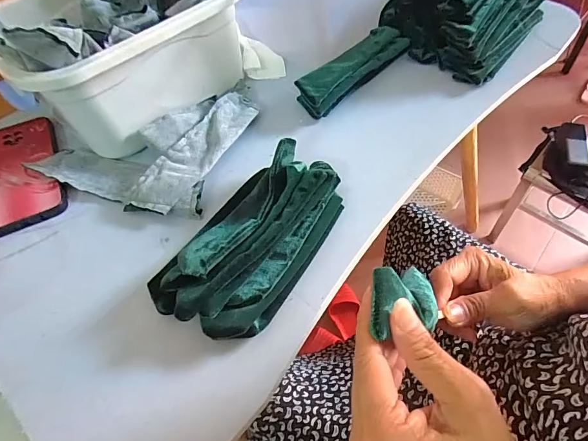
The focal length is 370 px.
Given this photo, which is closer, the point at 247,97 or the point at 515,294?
the point at 515,294

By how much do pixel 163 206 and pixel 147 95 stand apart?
0.512ft

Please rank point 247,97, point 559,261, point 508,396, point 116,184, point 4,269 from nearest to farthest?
point 508,396 < point 4,269 < point 116,184 < point 247,97 < point 559,261

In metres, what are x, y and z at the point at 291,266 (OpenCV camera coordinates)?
(0.000, 0.040, 0.325)

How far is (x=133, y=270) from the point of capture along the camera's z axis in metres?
0.360

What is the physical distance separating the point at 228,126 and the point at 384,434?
35.2cm

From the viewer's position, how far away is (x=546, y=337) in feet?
1.005

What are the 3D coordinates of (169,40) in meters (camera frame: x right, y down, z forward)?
(-0.119, -0.177, 0.375)

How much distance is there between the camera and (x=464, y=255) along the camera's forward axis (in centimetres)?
30.4

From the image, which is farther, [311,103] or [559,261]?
[559,261]

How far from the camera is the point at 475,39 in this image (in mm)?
428

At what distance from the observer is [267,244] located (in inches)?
12.66

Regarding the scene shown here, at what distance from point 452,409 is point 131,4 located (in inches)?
20.12

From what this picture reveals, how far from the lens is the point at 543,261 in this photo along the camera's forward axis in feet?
3.180

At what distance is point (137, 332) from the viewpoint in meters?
0.320

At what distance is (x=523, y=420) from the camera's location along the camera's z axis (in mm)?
274

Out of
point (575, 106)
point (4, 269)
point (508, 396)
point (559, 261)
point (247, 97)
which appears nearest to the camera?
point (508, 396)

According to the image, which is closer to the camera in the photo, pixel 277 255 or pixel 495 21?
pixel 277 255

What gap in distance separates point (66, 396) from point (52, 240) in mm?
156

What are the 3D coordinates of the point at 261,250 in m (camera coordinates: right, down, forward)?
(-0.026, 0.025, 0.320)

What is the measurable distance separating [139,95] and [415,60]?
1.156 ft

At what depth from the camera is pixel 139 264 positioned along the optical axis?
0.362 metres

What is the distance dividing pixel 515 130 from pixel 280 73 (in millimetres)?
1136
